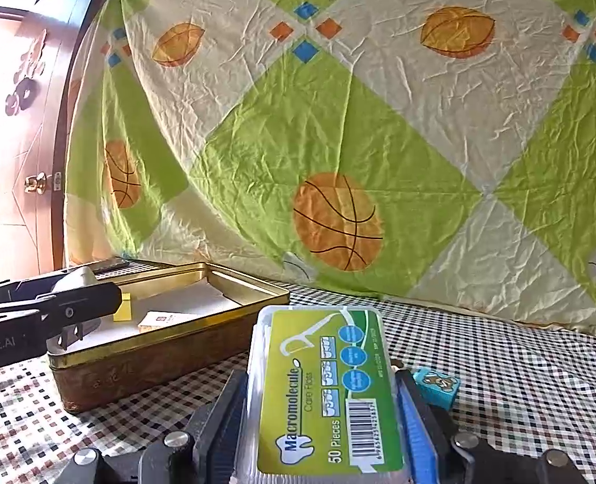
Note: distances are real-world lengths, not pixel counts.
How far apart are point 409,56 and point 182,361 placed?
546mm

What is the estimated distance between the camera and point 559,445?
0.162 meters

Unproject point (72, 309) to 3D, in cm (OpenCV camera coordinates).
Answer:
(-11.6, 2.9, 13.3)

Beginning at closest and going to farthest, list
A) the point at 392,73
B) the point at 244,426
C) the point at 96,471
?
the point at 96,471, the point at 244,426, the point at 392,73

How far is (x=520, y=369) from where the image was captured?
304 mm

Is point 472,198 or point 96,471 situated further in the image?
point 472,198

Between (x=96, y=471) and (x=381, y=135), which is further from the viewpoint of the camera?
(x=381, y=135)

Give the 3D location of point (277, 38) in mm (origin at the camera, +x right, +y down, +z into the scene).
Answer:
(-45, -387, 521)

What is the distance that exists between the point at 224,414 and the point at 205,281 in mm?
436

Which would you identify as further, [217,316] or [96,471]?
[217,316]

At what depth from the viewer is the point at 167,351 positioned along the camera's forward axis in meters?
0.254

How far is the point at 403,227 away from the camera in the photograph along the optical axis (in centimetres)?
49.0

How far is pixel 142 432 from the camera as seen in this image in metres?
0.183

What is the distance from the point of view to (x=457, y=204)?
0.459 meters

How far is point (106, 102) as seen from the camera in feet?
2.145

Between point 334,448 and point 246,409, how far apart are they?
0.102ft

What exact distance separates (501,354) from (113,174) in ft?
2.718

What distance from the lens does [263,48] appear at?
0.531m

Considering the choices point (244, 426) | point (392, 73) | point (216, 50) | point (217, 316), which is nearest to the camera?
point (244, 426)

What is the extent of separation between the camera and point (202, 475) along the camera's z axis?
0.061m

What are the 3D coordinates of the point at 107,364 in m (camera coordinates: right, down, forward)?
(-0.152, 0.089, 0.208)

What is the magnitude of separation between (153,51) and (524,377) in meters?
0.909

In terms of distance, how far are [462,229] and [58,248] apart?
39.21 inches
